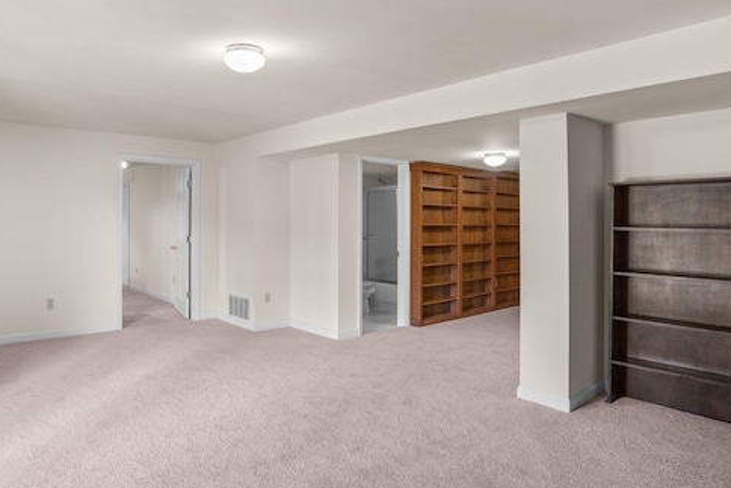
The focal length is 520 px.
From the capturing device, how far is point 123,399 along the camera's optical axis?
140 inches

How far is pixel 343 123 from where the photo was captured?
15.2ft

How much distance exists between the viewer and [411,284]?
6.30 m

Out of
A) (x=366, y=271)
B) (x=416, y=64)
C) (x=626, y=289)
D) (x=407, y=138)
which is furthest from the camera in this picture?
(x=366, y=271)

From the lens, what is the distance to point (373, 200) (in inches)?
352

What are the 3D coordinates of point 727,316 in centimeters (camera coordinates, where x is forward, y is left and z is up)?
(351, -236, -47)

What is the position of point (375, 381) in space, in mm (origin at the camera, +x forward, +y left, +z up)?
(4081, -70, -1071)

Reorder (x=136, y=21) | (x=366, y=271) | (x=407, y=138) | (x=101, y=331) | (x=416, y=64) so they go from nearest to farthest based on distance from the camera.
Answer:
(x=136, y=21) → (x=416, y=64) → (x=407, y=138) → (x=101, y=331) → (x=366, y=271)

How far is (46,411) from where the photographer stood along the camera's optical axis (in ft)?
10.9

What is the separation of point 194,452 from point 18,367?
2.51 metres

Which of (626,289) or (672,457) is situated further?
(626,289)

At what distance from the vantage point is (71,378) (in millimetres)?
4012

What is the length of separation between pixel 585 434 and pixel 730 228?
1576 millimetres

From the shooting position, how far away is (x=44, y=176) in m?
5.25

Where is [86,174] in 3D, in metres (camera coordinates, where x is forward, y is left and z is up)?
(5.51, 3.07, 0.77)

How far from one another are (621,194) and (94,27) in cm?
358

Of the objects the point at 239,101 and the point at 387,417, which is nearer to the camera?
the point at 387,417

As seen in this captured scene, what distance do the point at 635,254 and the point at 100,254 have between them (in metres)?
5.25

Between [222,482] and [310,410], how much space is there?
3.32 ft

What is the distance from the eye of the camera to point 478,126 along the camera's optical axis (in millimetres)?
3983

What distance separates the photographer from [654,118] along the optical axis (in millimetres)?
3736

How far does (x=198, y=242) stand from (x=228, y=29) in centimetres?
403

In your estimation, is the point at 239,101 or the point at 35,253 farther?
the point at 35,253
